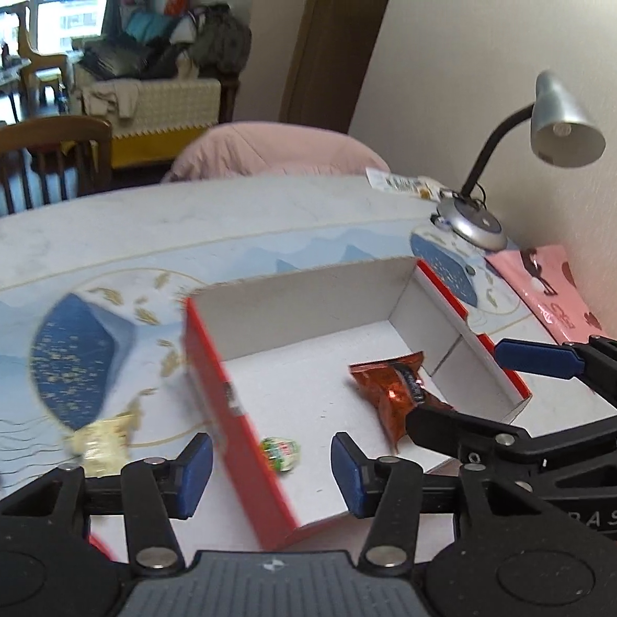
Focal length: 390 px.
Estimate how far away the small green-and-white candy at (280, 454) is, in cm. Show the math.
Actual size: about 3.3 cm
Edge pixels: (280, 437), (280, 473)
Size in the image = 473 - 437 = 36 px
Distance = focal length * actual size / size in the image = 390 * 3.3 / 36 = 35.8 cm
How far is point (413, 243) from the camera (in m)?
0.652
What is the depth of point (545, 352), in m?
0.167
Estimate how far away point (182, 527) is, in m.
0.302
